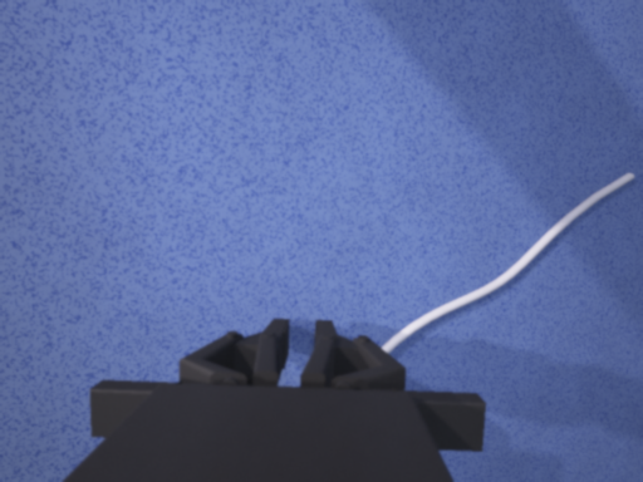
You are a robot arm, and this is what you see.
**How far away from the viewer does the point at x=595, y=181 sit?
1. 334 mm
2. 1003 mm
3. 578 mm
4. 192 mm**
4

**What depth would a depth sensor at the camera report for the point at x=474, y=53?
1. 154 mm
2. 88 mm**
1

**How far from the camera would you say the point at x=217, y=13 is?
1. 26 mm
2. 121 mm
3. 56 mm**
2

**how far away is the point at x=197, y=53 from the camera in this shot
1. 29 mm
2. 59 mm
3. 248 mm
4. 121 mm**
4

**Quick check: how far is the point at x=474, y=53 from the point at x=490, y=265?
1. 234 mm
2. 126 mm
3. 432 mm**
2

